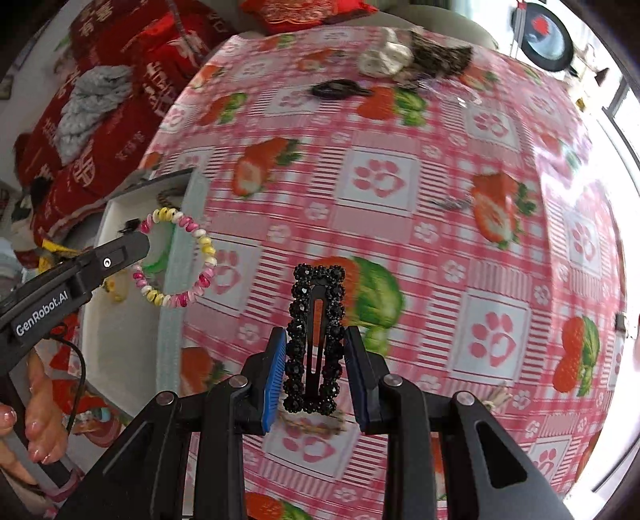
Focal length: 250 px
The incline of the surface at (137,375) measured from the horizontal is 0°.
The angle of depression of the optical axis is 69°.
